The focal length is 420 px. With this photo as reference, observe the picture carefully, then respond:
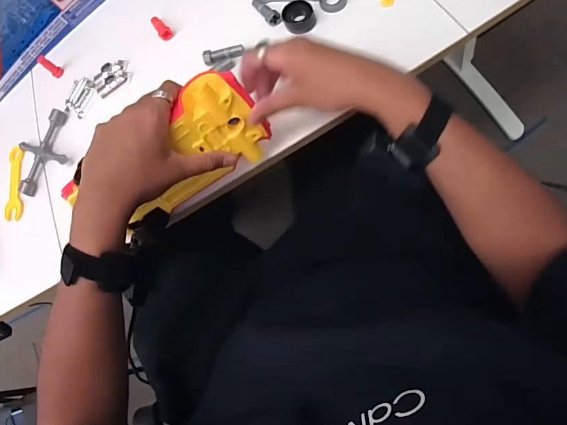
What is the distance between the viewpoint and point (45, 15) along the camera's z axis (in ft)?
2.097

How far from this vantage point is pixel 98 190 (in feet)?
1.116

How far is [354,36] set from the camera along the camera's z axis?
0.481 m

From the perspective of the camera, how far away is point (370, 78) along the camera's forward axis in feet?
1.144

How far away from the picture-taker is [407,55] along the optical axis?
0.468m

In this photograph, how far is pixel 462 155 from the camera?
1.084 feet

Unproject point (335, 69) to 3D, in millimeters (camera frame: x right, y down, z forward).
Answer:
(48, -126, 356)

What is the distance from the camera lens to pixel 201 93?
0.377m

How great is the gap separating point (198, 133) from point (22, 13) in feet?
1.694

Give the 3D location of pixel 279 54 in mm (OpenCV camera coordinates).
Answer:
(-2, -145, 368)

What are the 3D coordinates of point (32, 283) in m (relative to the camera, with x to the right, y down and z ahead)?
(-0.362, 0.117, 0.531)

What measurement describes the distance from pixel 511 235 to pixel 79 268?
1.214ft

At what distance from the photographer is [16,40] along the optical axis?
0.633 metres

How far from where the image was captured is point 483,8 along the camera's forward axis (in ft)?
1.522

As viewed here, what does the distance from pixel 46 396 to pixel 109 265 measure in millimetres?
146
